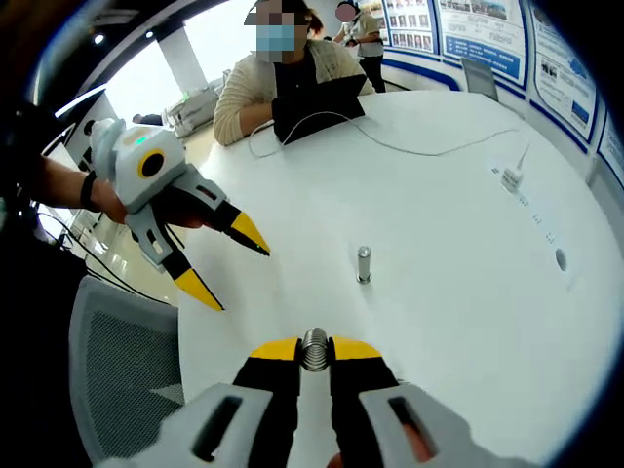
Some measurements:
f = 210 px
> Pixel (343, 273) — depth? Roughly is fine.
approx. 226 mm
> The small coil spring near (313, 350) — depth? Roughly is fine.
approx. 98 mm
> The person near (292, 78) — depth? Roughly is fine.
approx. 499 mm
> Pixel (381, 79) — depth? Roughly is fine.
approx. 1652 mm
> Pixel (222, 126) — depth? Roughly is fine.
approx. 475 mm
> Pixel (259, 212) — depth? Roughly is fine.
approx. 311 mm
